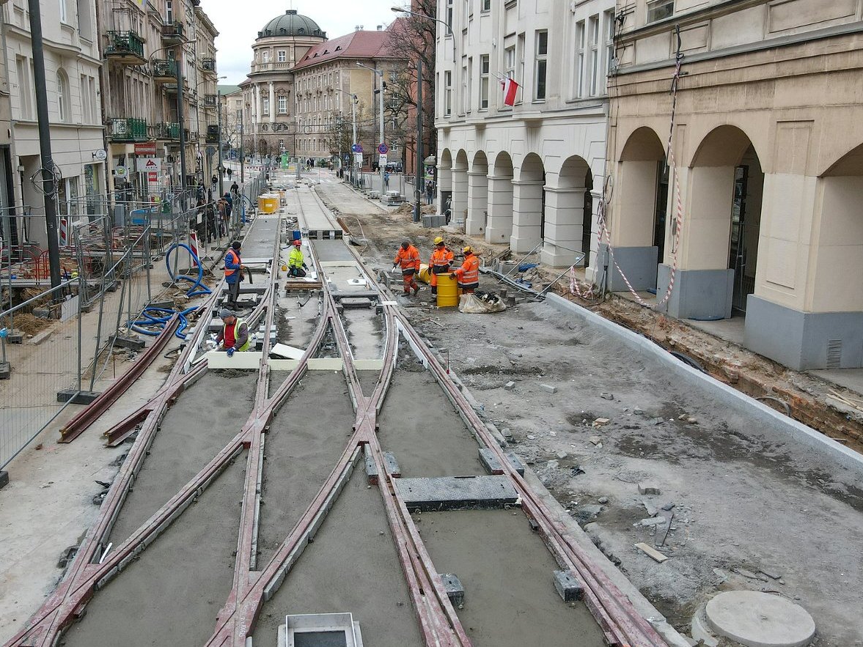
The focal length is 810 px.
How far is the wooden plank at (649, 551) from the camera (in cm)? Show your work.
Endpoints: (636, 543), (665, 561)
True span ~ 32.5 cm
Apparent span = sqrt((665 - 636)**2 + (561 - 543)**2) = 34 px
Distance = focal length * true span / apparent span = 810 * 32.5 / 34 = 774.3 cm
